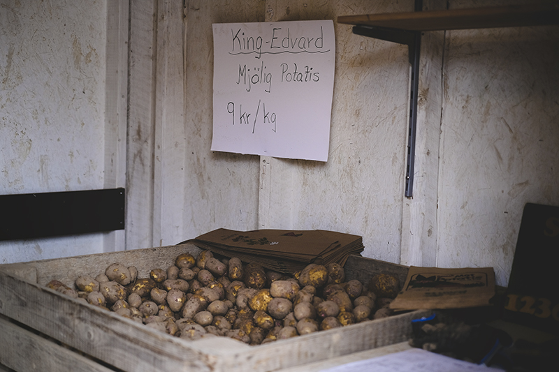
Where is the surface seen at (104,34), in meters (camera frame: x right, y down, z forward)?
(-1.29, -1.11, 4.04)

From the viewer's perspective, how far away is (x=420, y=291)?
2180 millimetres

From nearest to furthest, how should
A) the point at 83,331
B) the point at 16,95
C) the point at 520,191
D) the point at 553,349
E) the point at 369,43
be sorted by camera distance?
the point at 553,349, the point at 83,331, the point at 520,191, the point at 369,43, the point at 16,95

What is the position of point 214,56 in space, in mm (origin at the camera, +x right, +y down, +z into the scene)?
(-436, -863, 3666)

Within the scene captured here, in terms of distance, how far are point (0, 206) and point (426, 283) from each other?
266 cm

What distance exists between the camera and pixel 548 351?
5.48 feet

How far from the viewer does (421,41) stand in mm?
2605

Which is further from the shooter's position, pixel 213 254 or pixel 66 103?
pixel 66 103

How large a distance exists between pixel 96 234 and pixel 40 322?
1893 millimetres

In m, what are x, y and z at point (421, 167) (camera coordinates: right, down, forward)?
(0.69, -0.09, 2.67)

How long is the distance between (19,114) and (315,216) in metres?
2.07

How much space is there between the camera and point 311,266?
2582 mm

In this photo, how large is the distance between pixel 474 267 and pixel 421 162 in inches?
21.7

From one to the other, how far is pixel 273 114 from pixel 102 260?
130cm

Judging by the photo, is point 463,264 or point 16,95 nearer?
point 463,264

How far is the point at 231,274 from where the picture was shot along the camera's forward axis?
287cm

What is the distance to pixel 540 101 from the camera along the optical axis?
235cm

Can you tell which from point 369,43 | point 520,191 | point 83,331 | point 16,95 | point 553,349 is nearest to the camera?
point 553,349

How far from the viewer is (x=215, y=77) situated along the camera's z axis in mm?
3654

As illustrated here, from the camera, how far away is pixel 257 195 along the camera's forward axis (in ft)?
11.8

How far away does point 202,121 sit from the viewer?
388 centimetres

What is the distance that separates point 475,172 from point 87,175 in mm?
2722
